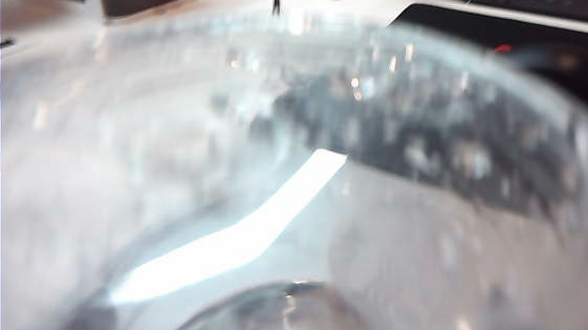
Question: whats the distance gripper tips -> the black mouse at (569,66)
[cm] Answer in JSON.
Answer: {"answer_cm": 34.8}

